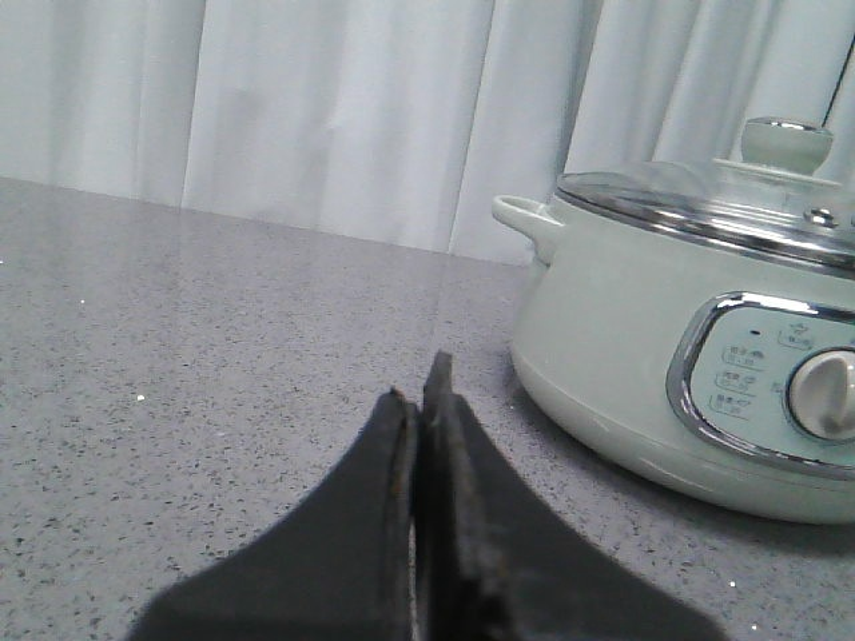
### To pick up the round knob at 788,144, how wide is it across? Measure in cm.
2.6

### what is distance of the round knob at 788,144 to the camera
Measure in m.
0.359

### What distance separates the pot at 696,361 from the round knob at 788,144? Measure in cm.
14.9

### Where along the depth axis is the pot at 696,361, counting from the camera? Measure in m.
0.294

